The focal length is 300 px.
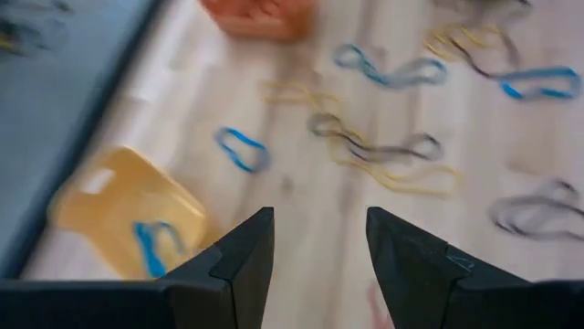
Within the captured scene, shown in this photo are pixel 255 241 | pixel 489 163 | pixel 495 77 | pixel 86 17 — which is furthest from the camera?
pixel 86 17

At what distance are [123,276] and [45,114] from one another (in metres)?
1.90

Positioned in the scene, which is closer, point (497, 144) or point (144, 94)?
point (497, 144)

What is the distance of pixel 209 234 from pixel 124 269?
0.10 m

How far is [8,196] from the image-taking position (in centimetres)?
148.5

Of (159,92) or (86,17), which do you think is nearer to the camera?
(159,92)

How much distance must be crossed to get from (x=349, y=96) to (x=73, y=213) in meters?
0.33

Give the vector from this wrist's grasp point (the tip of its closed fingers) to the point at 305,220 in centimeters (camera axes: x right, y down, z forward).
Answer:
(0.1, 3.7, 19.9)

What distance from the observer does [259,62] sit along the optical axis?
0.40m

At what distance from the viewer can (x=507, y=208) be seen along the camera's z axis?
0.916 feet

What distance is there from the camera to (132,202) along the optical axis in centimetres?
34.6

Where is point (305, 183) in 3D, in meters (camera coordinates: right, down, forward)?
(0.012, 0.017, 0.325)

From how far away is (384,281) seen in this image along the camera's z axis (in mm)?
90

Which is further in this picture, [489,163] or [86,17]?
[86,17]

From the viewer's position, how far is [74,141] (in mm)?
382

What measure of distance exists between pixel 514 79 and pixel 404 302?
356mm

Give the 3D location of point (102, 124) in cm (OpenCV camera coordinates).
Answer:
(-26.6, -5.9, 40.6)

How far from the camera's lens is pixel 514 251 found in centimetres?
26.5

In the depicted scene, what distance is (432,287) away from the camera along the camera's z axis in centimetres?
6.5

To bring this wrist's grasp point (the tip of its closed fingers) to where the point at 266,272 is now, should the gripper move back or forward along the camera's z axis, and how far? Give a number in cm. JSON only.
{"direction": "back", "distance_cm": 1.9}

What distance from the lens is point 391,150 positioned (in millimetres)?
321

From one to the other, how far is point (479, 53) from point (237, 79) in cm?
30.0

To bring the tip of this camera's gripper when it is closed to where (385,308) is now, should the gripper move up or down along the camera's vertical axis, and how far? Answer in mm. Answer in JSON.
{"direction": "down", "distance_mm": 109}

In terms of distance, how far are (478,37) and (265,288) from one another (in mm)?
402

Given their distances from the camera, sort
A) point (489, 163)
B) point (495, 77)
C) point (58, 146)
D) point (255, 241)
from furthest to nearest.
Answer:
point (58, 146) → point (495, 77) → point (489, 163) → point (255, 241)

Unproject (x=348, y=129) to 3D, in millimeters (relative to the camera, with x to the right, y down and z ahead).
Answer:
(61, -43, 340)

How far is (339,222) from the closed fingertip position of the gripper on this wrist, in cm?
20.0
